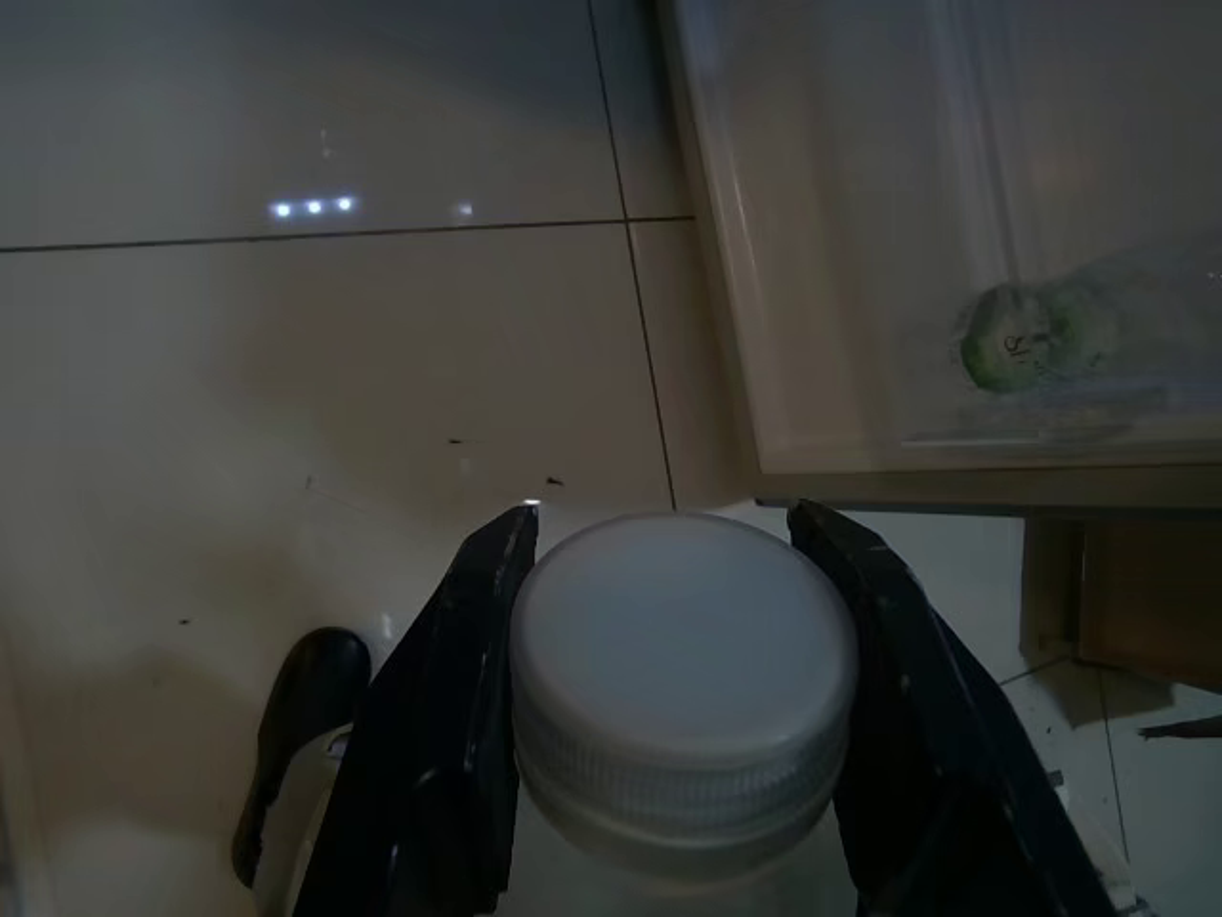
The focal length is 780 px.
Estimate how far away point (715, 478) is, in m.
0.770
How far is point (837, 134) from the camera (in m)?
0.553
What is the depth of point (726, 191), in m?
0.676
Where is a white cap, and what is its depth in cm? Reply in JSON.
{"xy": [676, 650], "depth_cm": 7.5}
